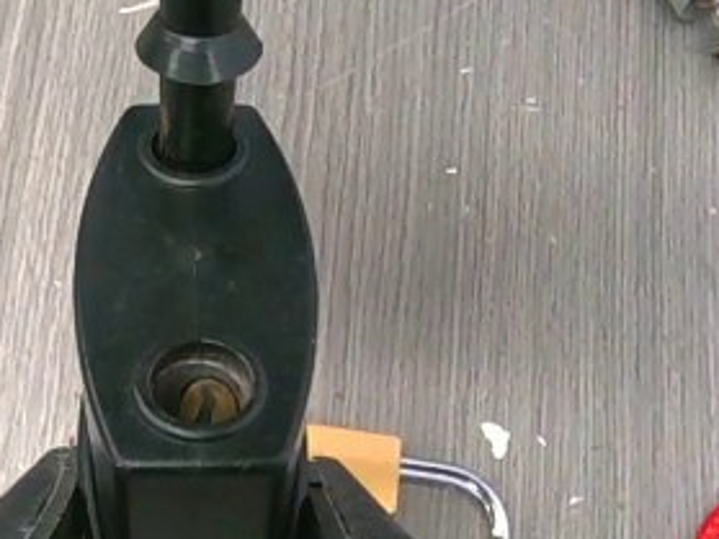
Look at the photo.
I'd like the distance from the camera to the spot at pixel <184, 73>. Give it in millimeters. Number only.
105
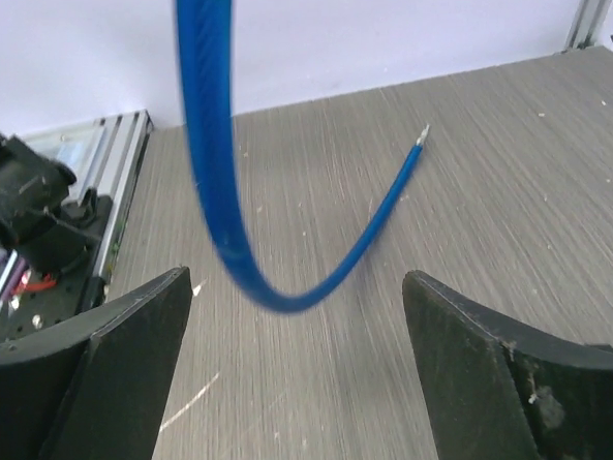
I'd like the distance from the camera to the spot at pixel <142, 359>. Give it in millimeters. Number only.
105
